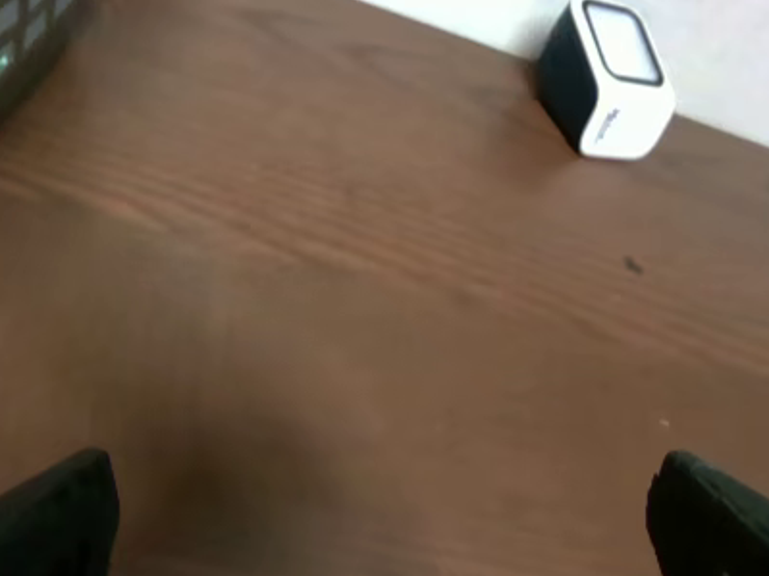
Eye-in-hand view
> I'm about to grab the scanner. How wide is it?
About 106 millimeters across.
